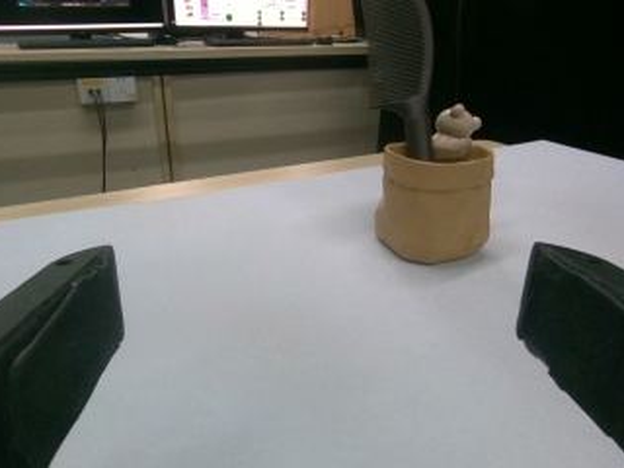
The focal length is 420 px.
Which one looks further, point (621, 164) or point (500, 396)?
point (621, 164)

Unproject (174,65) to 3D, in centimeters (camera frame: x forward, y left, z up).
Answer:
(135.8, 45.4, 55.6)

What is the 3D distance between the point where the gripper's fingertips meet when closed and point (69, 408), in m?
0.065

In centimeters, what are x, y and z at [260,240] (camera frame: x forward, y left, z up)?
(34.1, 4.3, -0.6)

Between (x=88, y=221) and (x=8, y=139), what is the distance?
111.5 centimetres

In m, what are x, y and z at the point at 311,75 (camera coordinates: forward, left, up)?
(1.645, 0.008, 0.616)

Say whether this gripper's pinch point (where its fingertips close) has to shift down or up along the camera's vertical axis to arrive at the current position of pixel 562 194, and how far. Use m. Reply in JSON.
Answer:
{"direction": "up", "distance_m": 0.050}

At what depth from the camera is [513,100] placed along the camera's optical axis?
116.5 centimetres

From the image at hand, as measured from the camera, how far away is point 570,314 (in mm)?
81

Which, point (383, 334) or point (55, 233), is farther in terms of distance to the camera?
point (55, 233)

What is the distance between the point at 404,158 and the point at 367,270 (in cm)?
8.2

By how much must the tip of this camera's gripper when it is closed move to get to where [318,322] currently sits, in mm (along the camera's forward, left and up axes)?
(141, -3, -46)

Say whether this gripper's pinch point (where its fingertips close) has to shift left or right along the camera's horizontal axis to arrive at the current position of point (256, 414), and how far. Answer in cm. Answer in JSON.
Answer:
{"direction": "left", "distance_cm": 2.6}

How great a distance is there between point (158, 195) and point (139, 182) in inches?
42.86

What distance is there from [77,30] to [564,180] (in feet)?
5.444

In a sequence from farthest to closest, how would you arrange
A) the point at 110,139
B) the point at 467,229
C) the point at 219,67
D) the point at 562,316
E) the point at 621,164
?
the point at 219,67 → the point at 110,139 → the point at 621,164 → the point at 467,229 → the point at 562,316

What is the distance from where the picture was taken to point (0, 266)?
28.6 cm

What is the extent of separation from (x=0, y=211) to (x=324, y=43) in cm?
144.9

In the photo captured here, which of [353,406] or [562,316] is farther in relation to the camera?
[353,406]

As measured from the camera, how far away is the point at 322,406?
20.0cm

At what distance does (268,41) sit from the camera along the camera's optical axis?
5.335 feet

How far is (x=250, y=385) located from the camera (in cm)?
20.9

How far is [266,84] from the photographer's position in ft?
5.164

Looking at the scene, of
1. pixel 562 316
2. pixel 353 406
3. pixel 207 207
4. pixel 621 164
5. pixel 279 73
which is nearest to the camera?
pixel 562 316

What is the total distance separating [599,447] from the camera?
0.634ft

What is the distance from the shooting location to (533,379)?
0.741 feet

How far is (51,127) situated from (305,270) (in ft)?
4.137
